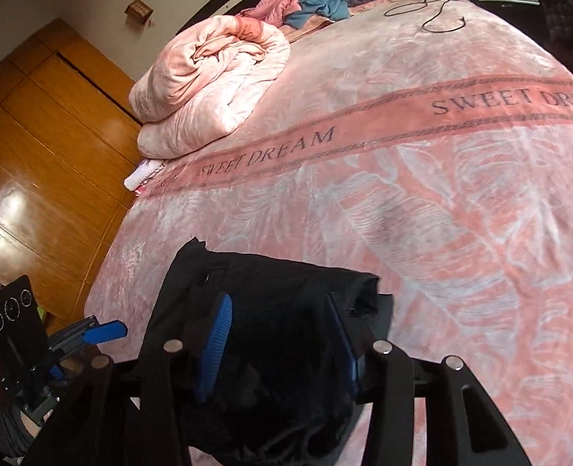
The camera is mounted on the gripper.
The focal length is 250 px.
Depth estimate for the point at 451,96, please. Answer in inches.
approx. 11.6 in

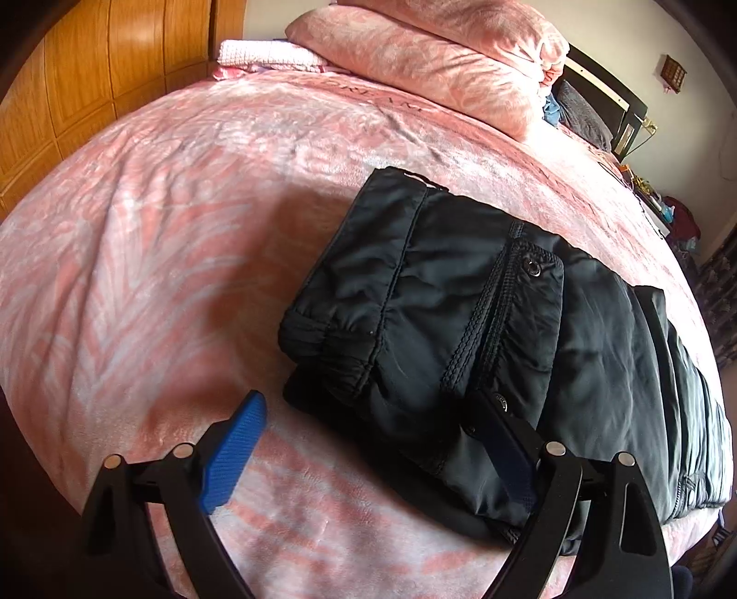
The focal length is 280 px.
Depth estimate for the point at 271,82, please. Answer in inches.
approx. 14.8 in

